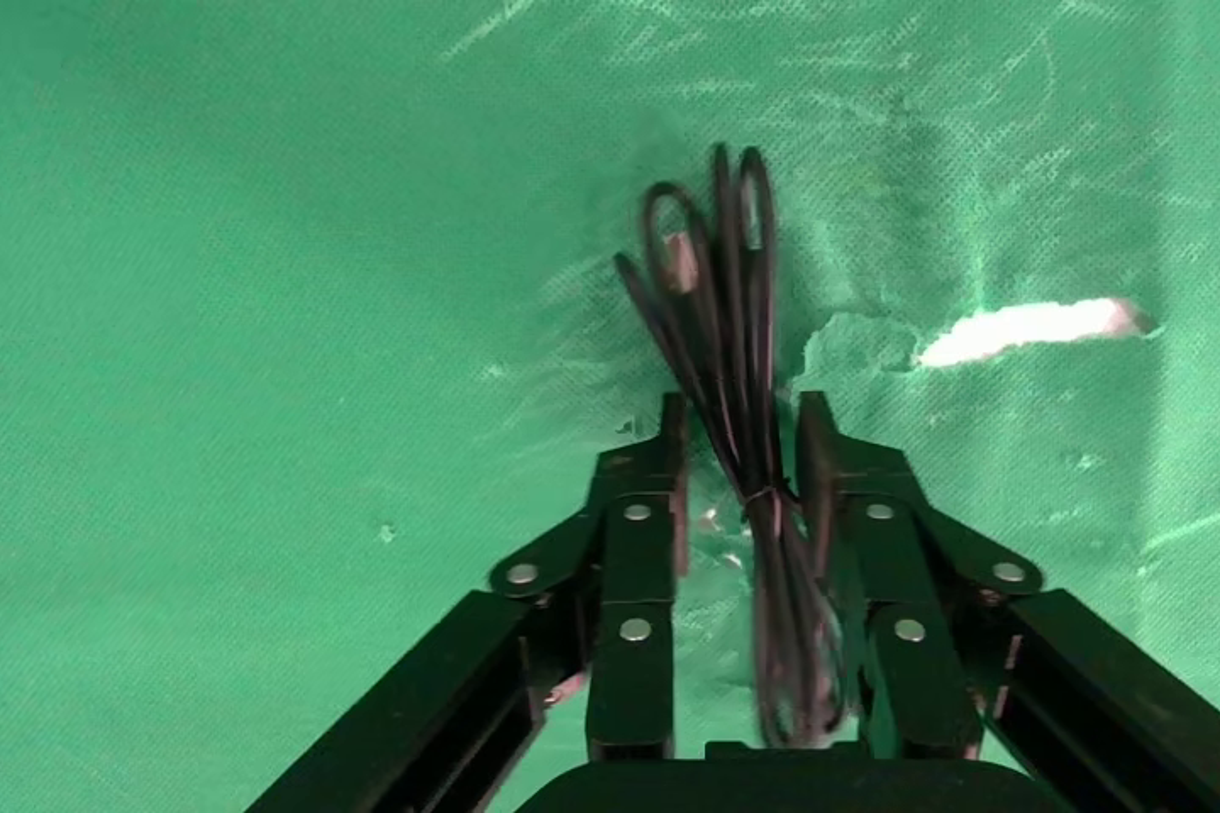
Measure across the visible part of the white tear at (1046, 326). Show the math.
Physical size ≈ 5.0 cm
Edge pixels: (928, 345), (1141, 311)
Apparent size = sqrt((1141 - 928)^2 + (345 - 311)^2) = 216 px
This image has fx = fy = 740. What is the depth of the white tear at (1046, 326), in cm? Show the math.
Depth = focal length * physical size / apparent size = 740 * 5.0 / 216 = 17.1 cm
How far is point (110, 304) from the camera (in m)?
0.157
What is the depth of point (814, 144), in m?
0.156
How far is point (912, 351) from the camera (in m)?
0.168
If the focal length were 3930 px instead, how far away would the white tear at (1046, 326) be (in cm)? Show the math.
Depth = focal length * physical size / apparent size = 3930 * 5.0 / 216 = 91.0 cm
